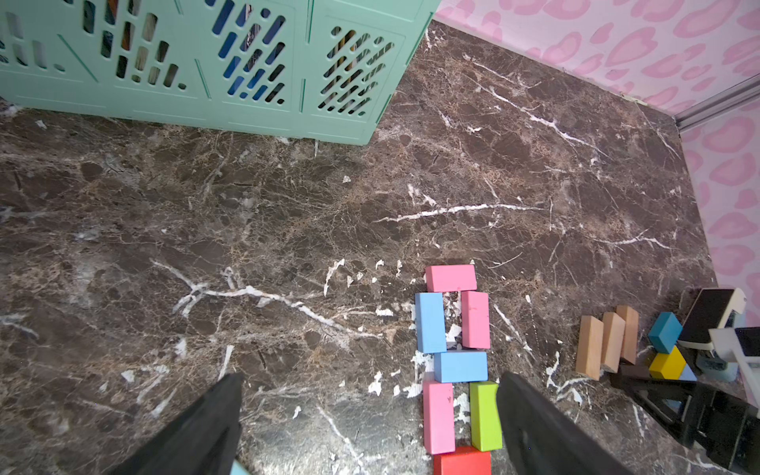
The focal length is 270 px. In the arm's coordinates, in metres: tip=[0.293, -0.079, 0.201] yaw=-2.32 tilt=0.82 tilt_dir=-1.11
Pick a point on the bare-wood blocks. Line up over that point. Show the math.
Bare-wood blocks: pixel (608, 341)
Going straight down, the gripper lands at: (305, 344)
Offset right in the picture ≈ 0.409 m
Offset up in the picture ≈ -0.007 m
Picture right, in the arm's axes = (cos(yaw), sin(yaw)) = (cos(-2.32), sin(-2.32)) = (-0.681, -0.732)
Picture up, in the arm's axes = (-sin(yaw), cos(yaw)) = (0.732, -0.681)
Move = offset right × picture right + offset up × picture up = 0.409 × (-0.681, -0.732) + (-0.007) × (0.732, -0.681) = (-0.284, -0.295) m
New position = tip + move = (0.293, -0.079) + (-0.284, -0.295) = (0.009, -0.374) m
Distance to move = √((-0.284)² + (-0.295)²) = 0.409 m
Lined up to begin with (within 0.02 m)? 0.409 ≥ 0.02, so no
